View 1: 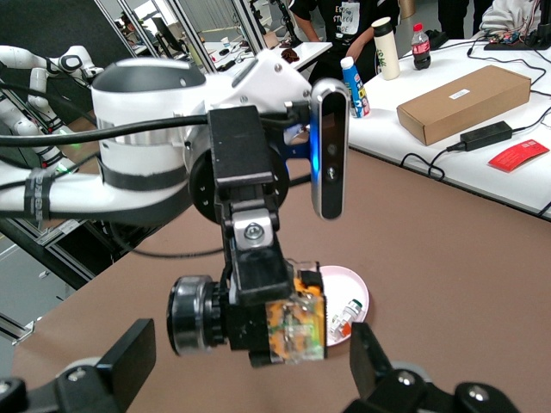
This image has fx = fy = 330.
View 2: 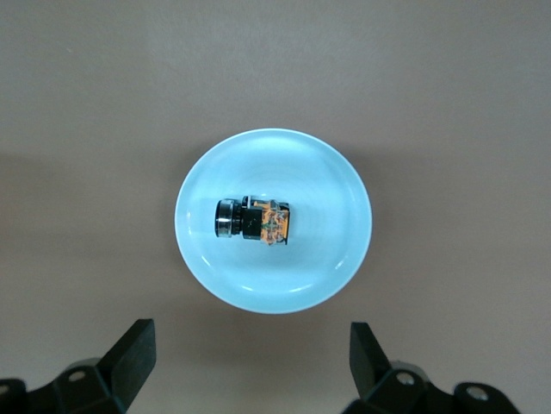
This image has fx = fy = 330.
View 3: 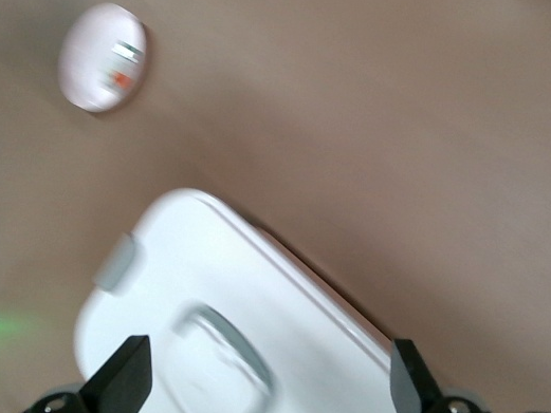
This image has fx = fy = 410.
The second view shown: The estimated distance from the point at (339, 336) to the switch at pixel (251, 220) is 17.3 cm.
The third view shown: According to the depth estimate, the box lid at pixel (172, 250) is 41.1 cm from the camera.
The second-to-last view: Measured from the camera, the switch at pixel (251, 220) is 30.0 cm away.
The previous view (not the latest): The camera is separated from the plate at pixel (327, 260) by 33.3 cm.
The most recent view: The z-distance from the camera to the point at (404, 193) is 46.2 cm.
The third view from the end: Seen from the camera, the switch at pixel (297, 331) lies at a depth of 18.9 cm.
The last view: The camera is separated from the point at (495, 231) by 41.2 cm.
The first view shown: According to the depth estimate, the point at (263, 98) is 25.8 cm from the camera.
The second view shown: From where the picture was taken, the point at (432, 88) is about 29.0 cm away.
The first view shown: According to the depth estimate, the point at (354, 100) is 116.1 cm from the camera.
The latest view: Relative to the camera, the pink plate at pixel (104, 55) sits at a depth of 74.1 cm.
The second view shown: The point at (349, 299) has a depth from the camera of 35.4 cm.
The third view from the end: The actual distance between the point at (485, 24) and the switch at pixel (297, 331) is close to 152.8 cm.
